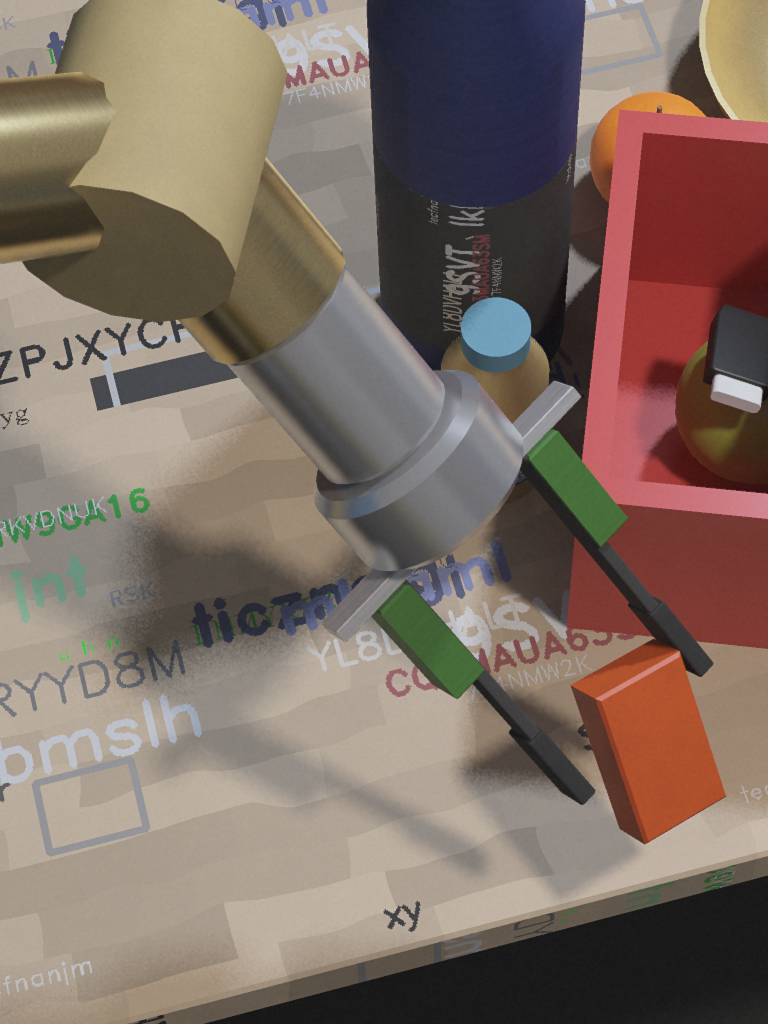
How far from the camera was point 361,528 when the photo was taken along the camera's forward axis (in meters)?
0.878

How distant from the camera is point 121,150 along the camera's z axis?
0.787 m

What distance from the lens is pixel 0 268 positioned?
1.226 metres

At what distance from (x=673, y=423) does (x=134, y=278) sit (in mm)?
412

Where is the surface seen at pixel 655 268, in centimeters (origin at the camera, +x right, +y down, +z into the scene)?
(13.0, -11.7, 119.8)

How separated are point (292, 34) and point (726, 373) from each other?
347mm

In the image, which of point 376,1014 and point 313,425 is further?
point 376,1014

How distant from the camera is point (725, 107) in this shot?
1.202 m

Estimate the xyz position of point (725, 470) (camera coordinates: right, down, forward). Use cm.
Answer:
(15.4, -1.9, 112.2)

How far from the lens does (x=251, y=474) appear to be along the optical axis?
3.829 ft

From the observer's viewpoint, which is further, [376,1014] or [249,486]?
[376,1014]

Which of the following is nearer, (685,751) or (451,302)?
(685,751)

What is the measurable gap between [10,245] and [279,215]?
96 mm

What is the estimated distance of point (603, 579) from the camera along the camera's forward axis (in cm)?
107.9

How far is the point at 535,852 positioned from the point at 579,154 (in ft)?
1.219

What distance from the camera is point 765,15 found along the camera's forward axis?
4.163ft

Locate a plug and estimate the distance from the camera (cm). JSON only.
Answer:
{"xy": [737, 359], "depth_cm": 108.0}

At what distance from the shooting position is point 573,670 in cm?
111.5
